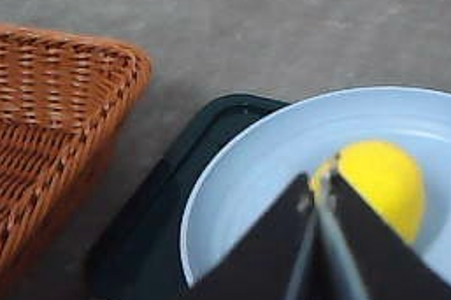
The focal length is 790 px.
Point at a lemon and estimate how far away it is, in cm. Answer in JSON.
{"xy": [386, 176], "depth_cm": 37.3}
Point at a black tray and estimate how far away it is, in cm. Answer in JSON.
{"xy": [134, 271], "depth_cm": 40.5}
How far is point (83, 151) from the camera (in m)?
0.40
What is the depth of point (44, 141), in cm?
48.4
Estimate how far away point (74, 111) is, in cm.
48.7
